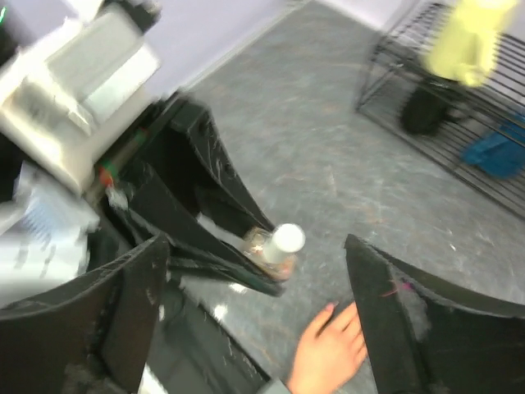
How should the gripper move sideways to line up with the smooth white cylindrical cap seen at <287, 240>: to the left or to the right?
right
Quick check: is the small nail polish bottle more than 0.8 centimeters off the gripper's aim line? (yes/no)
yes
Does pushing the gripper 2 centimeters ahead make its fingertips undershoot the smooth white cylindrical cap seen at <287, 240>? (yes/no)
no
